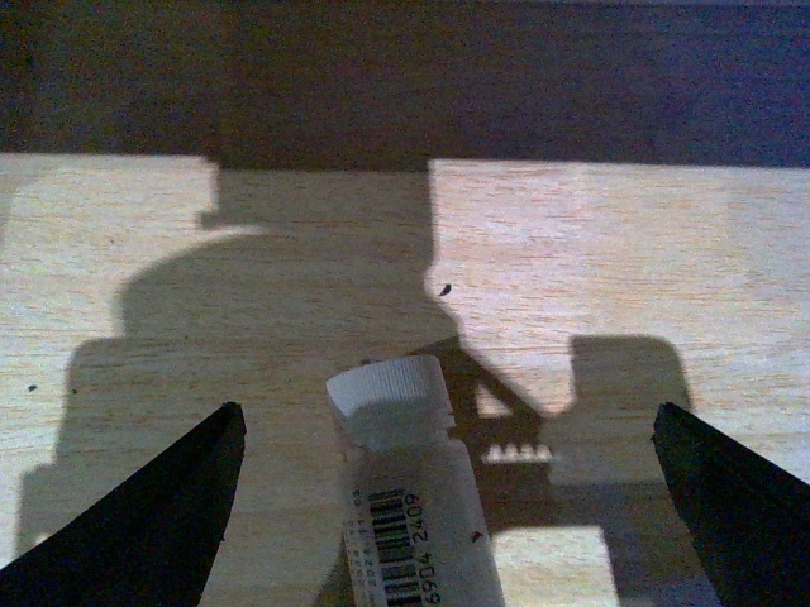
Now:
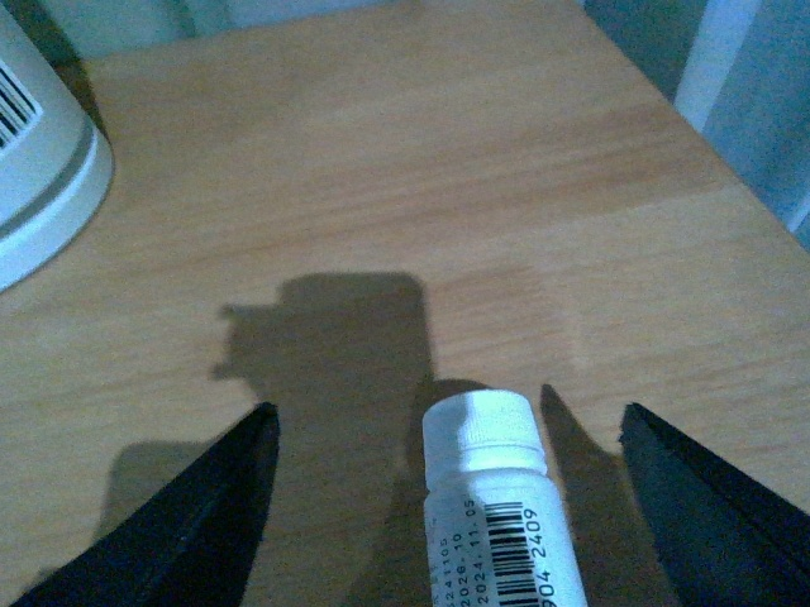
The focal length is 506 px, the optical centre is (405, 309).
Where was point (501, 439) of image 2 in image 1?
moved
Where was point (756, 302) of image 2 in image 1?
out of view
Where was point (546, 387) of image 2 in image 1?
moved
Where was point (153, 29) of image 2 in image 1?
out of view
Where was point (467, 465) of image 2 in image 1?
moved
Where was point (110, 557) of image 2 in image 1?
on the gripper
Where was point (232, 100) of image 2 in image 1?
out of view
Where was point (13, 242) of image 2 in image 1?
out of view
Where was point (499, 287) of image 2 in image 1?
out of view
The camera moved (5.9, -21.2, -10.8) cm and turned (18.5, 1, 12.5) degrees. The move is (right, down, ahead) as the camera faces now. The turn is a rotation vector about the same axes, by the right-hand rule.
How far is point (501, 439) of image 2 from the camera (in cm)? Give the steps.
In image 1: it moved, so can't triangulate
Depth by eye ≈ 10.6 cm
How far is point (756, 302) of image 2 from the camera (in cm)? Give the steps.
In image 1: out of view, so can't triangulate
Depth by eye ≈ 14.9 cm
